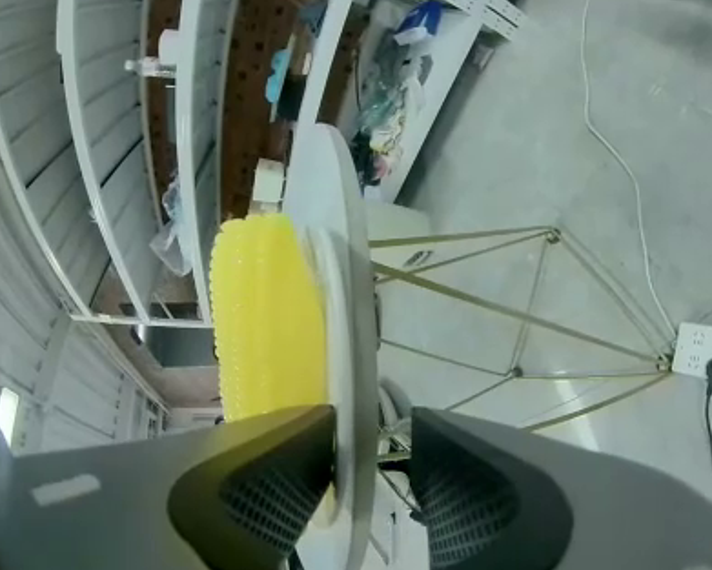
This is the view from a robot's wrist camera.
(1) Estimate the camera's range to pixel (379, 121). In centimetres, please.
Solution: 106.0 centimetres
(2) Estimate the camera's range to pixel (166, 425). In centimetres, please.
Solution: 413.5 centimetres
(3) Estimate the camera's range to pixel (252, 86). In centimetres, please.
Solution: 116.6 centimetres
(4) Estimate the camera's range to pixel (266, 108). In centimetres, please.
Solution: 126.8 centimetres
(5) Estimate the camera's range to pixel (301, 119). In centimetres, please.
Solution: 84.7 centimetres
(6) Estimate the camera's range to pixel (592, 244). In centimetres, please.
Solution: 49.1 centimetres
